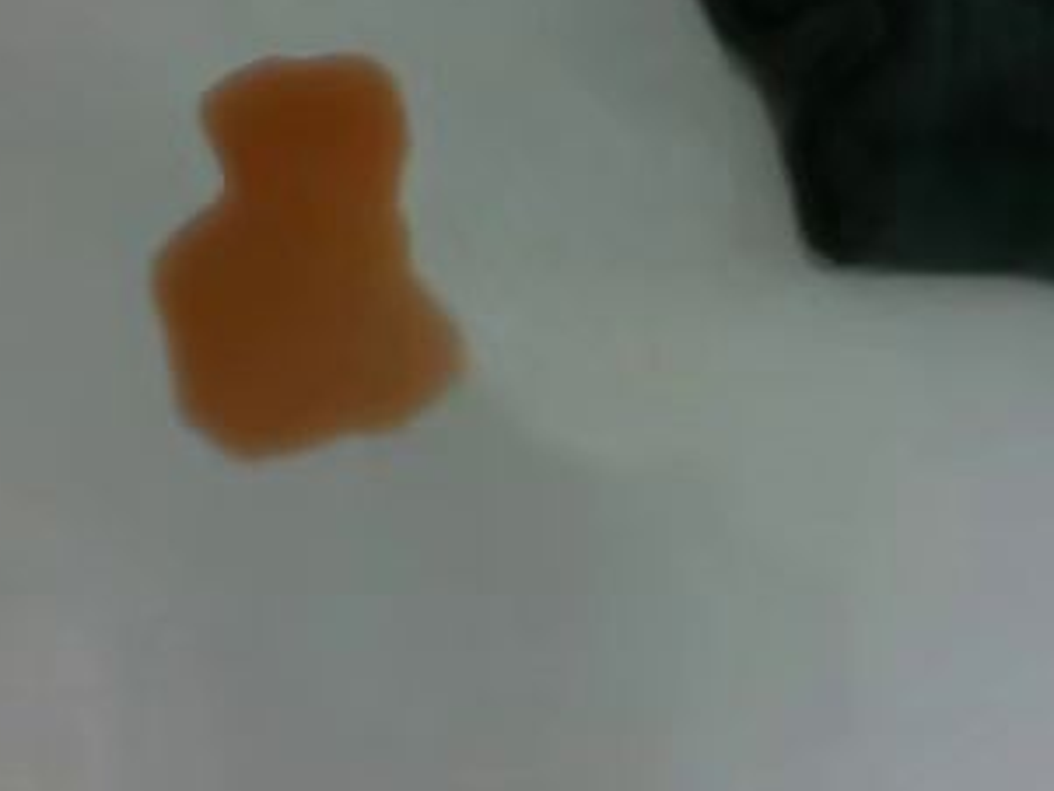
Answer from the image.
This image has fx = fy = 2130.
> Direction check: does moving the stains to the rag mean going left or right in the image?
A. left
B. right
B. right
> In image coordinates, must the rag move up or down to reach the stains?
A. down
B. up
A. down
